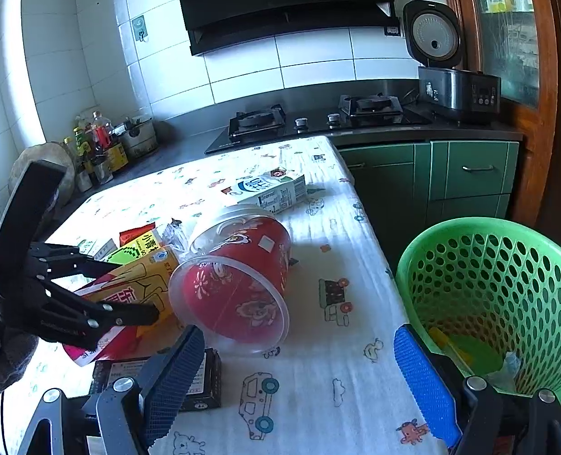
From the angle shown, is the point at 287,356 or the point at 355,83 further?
the point at 355,83

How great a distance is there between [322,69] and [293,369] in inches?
48.64

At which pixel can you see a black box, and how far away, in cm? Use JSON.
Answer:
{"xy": [203, 381], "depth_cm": 16.6}

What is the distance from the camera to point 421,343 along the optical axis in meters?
0.090

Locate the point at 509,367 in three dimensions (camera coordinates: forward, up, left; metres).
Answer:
(0.273, -0.203, -0.345)

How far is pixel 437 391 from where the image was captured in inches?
2.60

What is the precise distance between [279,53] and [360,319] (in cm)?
120.5

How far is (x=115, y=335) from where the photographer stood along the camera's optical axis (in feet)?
0.640

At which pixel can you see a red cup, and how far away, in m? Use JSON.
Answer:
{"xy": [235, 290], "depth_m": 0.227}

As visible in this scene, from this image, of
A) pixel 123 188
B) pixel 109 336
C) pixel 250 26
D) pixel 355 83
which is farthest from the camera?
pixel 355 83

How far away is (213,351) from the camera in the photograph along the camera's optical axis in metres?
0.190

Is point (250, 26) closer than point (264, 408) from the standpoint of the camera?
No

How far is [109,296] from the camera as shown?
0.200m

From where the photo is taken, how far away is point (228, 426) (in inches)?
5.97

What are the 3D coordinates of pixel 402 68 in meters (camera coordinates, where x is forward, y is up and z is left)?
(1.052, 0.755, -0.546)

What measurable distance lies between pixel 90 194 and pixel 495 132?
4.758 ft

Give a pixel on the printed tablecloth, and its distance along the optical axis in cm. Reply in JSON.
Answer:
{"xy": [343, 421], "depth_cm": 14.1}

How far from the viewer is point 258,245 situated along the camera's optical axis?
0.211 meters

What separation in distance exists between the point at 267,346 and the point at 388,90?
1268 millimetres

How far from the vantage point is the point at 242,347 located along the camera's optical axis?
21.0cm

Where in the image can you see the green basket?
[560, 271]
